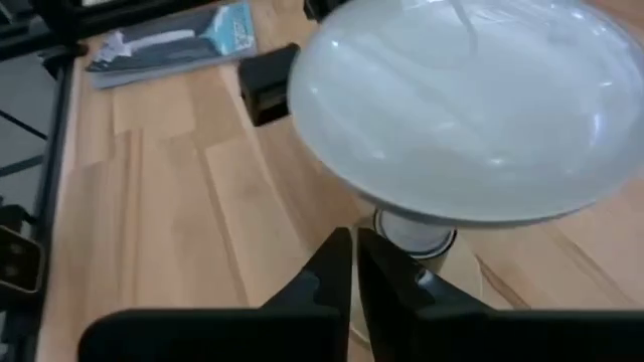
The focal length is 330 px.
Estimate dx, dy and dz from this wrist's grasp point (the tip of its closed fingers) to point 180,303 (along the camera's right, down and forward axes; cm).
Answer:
(-11.0, 6.4, 11.6)

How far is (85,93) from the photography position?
0.402 m

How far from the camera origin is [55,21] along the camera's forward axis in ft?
1.541

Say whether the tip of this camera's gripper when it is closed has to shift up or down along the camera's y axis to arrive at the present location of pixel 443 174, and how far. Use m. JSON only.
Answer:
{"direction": "up", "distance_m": 0.021}

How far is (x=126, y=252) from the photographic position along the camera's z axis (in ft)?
0.832

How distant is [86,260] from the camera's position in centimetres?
25.2

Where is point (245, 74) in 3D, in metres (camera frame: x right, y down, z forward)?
(-0.038, -0.053, 0.158)

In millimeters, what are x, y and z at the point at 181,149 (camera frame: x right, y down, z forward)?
(-140, -34, 322)

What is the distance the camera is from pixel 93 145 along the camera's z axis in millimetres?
338

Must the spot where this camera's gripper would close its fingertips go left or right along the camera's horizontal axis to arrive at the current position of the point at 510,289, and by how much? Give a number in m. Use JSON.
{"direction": "right", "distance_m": 0.111}

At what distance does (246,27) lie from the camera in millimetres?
458

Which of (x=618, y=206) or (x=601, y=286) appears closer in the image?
(x=601, y=286)

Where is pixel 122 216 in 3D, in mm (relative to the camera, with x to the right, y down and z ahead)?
(-172, 28, 276)

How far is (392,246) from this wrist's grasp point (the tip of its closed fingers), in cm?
2.3

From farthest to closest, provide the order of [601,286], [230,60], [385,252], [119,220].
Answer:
[230,60] > [119,220] > [601,286] > [385,252]

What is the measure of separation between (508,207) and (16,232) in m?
0.322

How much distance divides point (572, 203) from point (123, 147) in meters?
0.368

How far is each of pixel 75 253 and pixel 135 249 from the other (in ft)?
0.161

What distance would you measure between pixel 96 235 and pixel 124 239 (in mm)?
27

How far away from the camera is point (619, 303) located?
19.9cm

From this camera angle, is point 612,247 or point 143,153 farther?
point 143,153

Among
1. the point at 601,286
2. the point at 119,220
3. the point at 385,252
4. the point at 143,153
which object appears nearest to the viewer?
the point at 385,252

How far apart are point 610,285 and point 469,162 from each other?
188mm

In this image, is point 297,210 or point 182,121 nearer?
point 297,210

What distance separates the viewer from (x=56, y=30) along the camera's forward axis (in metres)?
0.473

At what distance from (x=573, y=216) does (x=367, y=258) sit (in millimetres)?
230

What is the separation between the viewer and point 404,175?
0.333ft
